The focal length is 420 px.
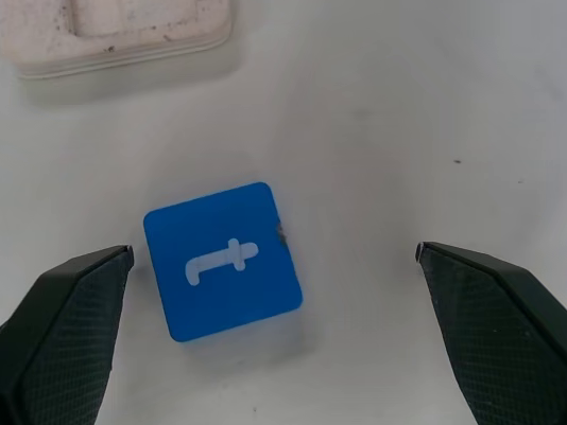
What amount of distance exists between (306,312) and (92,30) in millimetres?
92

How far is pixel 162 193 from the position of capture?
0.350 ft

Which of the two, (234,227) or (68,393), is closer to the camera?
(68,393)

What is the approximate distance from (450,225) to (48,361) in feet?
0.309

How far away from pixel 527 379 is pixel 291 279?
47mm

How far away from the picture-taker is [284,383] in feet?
0.321

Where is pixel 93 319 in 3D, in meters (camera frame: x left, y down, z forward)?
(0.035, 0.020, 0.075)

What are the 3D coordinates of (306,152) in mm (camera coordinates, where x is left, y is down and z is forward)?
(-6, -16, 112)

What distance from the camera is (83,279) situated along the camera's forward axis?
7.2cm

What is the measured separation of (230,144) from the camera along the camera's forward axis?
111 mm

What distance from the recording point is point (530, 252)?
0.360 feet

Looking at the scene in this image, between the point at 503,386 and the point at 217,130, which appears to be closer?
the point at 503,386

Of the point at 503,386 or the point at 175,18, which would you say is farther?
the point at 175,18

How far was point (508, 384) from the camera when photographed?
2.76 inches

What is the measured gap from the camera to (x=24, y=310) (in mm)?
63

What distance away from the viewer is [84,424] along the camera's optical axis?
0.233ft

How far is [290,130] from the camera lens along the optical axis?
11.3cm

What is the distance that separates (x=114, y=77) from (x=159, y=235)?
0.048 meters

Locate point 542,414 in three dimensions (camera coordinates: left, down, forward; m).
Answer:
(-0.038, 0.030, 0.063)

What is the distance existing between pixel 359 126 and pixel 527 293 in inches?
2.36

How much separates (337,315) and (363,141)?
0.151 ft
